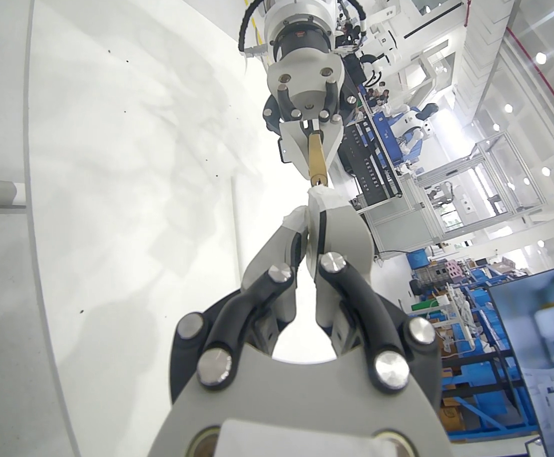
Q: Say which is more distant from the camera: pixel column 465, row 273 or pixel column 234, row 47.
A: pixel column 465, row 273
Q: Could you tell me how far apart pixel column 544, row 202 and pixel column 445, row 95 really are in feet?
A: 14.6
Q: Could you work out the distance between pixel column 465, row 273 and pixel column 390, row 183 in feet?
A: 11.3
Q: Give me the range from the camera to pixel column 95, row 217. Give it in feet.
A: 0.6
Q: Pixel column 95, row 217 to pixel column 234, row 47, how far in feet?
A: 1.5
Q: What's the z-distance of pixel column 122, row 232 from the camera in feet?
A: 0.7
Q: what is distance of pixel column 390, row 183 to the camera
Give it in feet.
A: 8.8
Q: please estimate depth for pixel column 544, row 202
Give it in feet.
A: 8.2
